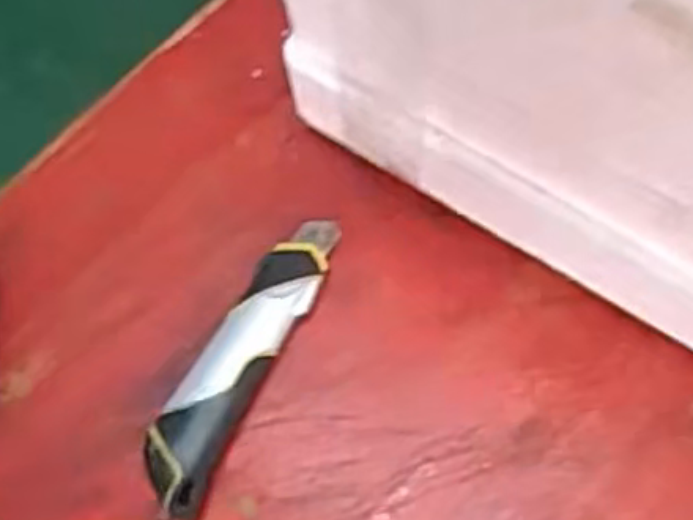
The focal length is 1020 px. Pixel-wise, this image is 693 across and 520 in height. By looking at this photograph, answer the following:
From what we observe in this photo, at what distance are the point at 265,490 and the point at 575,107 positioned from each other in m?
0.232

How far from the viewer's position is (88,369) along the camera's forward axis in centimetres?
52.8

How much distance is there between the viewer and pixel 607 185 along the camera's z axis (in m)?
0.429

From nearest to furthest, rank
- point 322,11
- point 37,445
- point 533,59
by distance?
point 533,59 < point 322,11 < point 37,445

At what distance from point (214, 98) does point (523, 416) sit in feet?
0.804

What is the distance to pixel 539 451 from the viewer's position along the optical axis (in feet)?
1.580

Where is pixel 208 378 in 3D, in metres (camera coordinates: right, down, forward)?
(-0.067, 0.059, 0.505)

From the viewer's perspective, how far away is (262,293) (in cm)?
51.7

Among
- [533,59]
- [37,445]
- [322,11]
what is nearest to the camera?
[533,59]

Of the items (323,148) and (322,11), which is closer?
(322,11)

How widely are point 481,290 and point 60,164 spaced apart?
23.6cm

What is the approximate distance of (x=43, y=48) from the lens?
1884 mm

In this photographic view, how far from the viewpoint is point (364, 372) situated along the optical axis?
0.509 metres

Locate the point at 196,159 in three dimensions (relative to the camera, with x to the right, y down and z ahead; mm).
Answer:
(-79, -52, 570)

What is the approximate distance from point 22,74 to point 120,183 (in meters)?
1.446

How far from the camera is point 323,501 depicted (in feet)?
1.592

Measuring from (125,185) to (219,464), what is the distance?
16.5 centimetres

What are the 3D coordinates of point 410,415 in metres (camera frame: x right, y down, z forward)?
(0.032, 0.077, 0.498)

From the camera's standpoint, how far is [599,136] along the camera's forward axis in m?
0.404

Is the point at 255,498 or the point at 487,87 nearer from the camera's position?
the point at 487,87

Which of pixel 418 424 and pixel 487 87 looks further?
pixel 418 424

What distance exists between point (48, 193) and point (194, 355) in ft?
0.404

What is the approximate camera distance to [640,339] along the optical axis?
0.496 m
